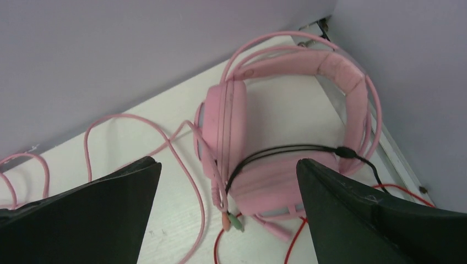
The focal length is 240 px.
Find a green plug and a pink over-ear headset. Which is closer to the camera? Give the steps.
Green plug: pixel (235, 222), depth ≈ 27.9 cm
Pink over-ear headset: pixel (265, 191), depth ≈ 19.2 cm
Compare the depths: 19.2 < 27.9
Answer: pink over-ear headset
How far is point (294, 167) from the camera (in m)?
0.19
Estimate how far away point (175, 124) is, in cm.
32.1
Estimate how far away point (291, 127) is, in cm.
29.8
